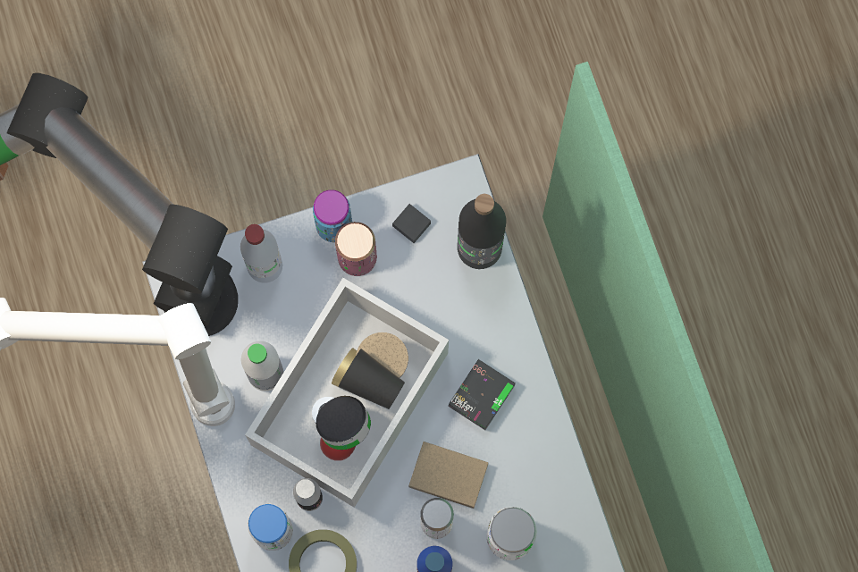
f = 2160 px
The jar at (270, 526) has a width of 0.06 m.
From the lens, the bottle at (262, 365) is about 3.43 m away.
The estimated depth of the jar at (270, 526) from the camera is 3.42 m.
